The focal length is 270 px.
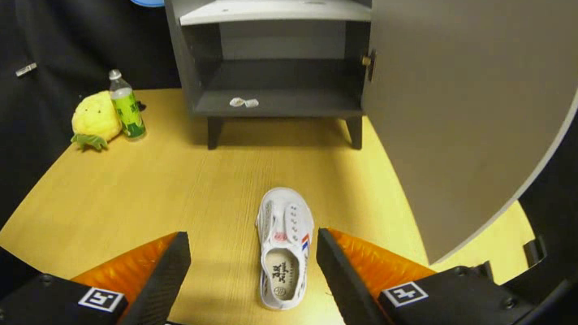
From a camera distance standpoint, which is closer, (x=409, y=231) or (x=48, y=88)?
(x=409, y=231)

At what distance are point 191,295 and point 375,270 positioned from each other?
354mm

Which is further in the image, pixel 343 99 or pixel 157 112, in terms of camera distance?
pixel 157 112

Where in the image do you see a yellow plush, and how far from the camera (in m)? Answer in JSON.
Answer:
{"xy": [94, 120], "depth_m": 0.562}

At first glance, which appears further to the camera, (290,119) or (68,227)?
(290,119)

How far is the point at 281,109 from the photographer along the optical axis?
49.7 centimetres

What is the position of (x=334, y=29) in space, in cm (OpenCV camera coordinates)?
(13.6, -40.2, 62.7)

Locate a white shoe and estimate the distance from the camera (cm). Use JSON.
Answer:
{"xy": [284, 248], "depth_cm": 33.8}

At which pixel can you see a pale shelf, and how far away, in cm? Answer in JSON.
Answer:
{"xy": [275, 10], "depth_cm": 38.0}

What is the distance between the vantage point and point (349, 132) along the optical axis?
607mm

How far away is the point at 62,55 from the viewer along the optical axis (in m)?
0.560

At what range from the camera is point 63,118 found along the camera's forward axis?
68.9cm

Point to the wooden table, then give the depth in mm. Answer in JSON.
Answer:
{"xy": [133, 195], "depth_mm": 500}

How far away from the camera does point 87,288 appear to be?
65mm

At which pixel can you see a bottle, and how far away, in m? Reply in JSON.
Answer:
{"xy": [127, 106], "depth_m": 0.559}

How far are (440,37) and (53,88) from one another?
1.035m

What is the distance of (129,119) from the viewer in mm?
587

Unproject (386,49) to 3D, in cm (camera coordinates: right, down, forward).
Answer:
(15.0, -18.1, 33.8)

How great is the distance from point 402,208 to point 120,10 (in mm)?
947

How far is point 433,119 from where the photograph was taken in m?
0.253

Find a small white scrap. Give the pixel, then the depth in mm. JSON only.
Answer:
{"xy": [240, 102], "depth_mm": 516}

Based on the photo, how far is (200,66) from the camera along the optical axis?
0.517 meters

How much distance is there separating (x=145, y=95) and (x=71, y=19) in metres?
0.425
